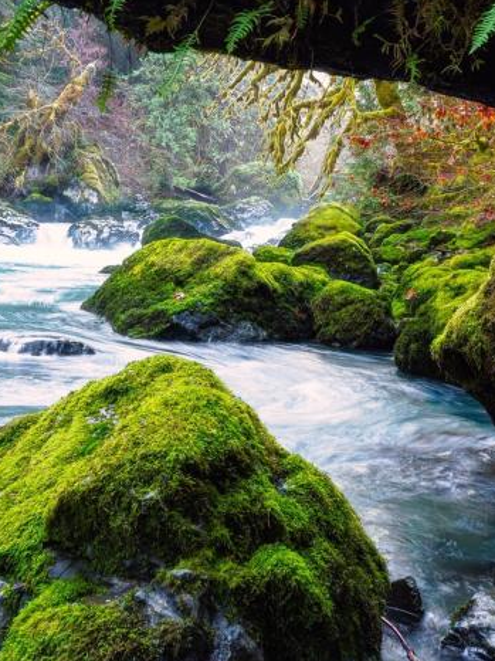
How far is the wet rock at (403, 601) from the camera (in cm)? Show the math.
Endpoints: (406, 577), (406, 625)
True size: about 25.0 cm
Size in pixels = 625 - 577 = 48 px
Focal length: about 670 px
Distance = focal length * true size / size in pixels = 670 * 25.0 / 48 = 349.0 cm
